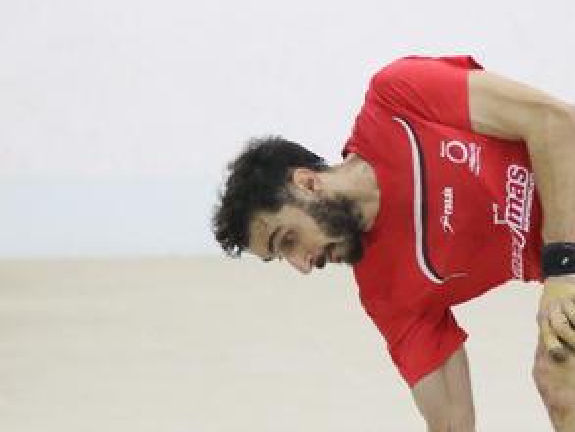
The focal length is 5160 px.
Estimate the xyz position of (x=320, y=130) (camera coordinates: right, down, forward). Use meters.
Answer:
(0.13, -0.33, 19.76)

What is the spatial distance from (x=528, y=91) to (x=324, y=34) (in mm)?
11360

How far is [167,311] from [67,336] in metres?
1.21

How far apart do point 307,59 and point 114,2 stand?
783 millimetres

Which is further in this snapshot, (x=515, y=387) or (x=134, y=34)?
(x=134, y=34)

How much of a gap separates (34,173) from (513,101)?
11.2 m

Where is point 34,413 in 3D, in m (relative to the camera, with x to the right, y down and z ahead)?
(-0.64, 0.50, 13.06)

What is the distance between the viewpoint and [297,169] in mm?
8162

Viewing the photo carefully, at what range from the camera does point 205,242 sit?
19.7 m

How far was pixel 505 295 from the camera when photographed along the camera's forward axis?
18.0m

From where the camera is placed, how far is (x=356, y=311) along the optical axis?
55.8ft

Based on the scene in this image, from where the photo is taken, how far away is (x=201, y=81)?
19.6 metres

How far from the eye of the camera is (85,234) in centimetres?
1953

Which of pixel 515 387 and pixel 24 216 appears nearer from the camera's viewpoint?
pixel 515 387

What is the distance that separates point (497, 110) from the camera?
27.4 feet

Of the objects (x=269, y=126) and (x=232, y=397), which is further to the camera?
(x=269, y=126)

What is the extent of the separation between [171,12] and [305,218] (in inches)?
449

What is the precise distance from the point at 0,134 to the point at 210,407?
245 inches

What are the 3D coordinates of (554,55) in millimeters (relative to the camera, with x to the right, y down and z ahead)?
(1025, -615, 19816)

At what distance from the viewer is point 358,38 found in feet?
64.5

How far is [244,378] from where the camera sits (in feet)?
46.8
